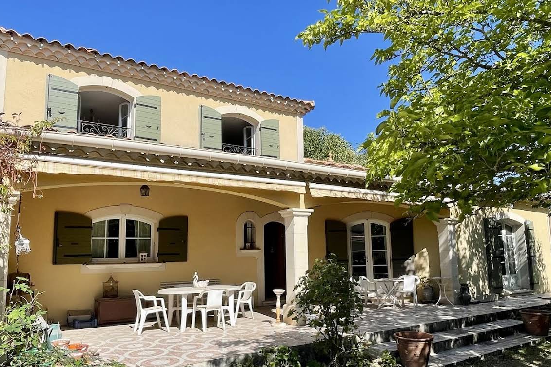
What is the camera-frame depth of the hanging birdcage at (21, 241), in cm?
541.4
